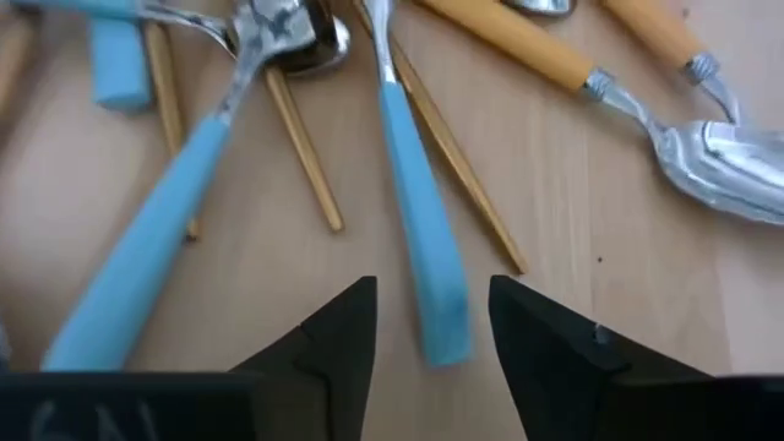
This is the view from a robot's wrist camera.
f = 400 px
(1) i wonder if the blue handle at (434,255) is wider than 3 centimeters
Solution: no
(2) How much length does the blue handle at (434,255) have? Reply in plain English.
Solution: It's about 8.8 centimeters long.
